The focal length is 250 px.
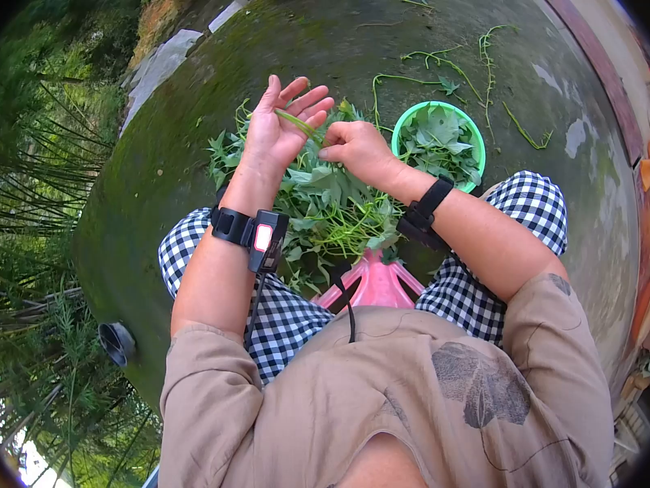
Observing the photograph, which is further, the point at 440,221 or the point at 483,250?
the point at 440,221

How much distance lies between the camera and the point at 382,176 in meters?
0.285

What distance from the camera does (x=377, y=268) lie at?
0.611 metres

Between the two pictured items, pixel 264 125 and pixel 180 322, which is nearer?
pixel 180 322

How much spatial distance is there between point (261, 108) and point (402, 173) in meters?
0.196

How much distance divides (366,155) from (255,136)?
136 mm

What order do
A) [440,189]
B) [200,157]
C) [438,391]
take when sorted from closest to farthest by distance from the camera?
[438,391] < [440,189] < [200,157]

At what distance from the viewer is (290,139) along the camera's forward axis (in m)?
0.309

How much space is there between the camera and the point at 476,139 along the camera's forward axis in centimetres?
59.8

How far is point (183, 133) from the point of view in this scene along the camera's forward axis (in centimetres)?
77.9

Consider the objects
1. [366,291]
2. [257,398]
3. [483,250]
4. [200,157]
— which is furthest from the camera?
[200,157]

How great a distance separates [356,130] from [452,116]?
502 mm

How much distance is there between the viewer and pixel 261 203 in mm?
288

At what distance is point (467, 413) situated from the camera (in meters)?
0.146

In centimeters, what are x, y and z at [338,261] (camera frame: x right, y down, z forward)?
(4.2, 5.7, 80.7)

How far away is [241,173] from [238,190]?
0.021 meters

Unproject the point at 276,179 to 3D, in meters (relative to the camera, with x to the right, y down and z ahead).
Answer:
(-0.059, -0.078, 0.297)

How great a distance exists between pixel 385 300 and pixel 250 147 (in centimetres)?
38.3

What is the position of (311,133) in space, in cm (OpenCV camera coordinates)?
(-1.9, -15.6, 32.9)

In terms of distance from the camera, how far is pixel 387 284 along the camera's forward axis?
0.547m

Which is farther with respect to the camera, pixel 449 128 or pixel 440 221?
pixel 449 128

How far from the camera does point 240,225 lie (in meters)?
0.274

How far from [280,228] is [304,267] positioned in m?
0.549
